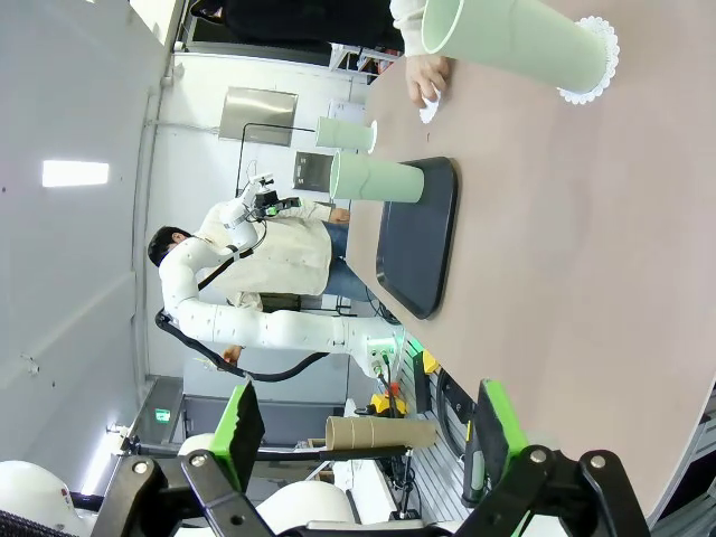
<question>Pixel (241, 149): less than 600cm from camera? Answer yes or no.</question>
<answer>Yes.</answer>
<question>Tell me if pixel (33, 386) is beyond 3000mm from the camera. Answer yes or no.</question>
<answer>No.</answer>
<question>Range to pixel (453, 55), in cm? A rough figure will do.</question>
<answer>Approximately 29cm.</answer>
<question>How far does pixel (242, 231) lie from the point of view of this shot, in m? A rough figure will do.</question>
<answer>Approximately 1.39m.</answer>
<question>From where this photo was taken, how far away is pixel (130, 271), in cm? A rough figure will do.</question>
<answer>Approximately 361cm.</answer>
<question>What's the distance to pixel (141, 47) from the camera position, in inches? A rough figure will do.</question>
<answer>Approximately 110in.</answer>
